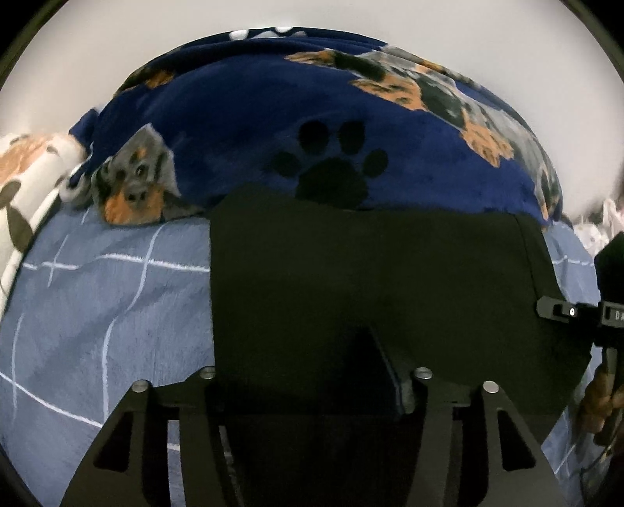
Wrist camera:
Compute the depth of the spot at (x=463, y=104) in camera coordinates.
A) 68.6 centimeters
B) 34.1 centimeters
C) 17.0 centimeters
C)
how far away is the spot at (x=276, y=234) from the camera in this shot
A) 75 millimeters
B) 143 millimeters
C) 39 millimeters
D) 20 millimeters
B)
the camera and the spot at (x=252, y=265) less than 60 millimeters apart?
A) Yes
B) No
B)
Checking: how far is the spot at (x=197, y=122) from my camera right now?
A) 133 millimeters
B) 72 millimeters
A)
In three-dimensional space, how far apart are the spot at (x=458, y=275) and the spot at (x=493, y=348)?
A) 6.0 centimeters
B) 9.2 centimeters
A)
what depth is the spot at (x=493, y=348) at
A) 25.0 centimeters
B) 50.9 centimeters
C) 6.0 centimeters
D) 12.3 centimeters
D)
